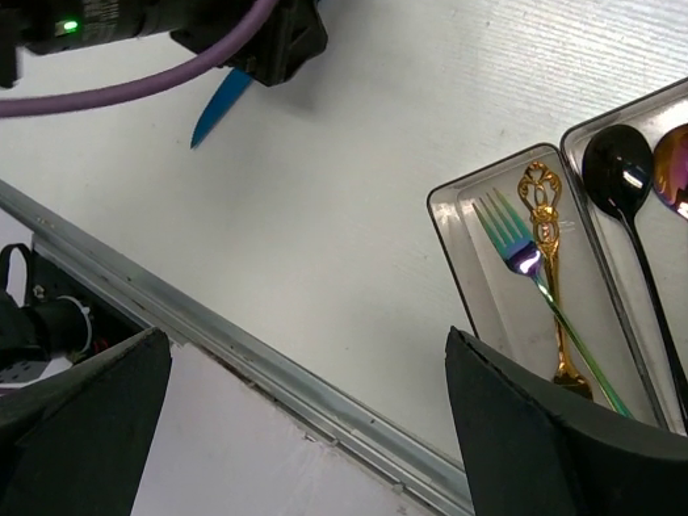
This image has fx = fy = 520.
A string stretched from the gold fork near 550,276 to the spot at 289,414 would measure 25.2 cm.
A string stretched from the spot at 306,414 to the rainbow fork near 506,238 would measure 23.1 cm.
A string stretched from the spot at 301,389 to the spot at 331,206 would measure 16.4 cm.
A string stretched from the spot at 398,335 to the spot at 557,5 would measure 24.3 cm.
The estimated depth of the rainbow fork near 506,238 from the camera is 34.9 cm.
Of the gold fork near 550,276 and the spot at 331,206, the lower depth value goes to the gold fork near 550,276.
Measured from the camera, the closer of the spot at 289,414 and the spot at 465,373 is the spot at 465,373.
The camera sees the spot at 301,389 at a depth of 45.1 cm.
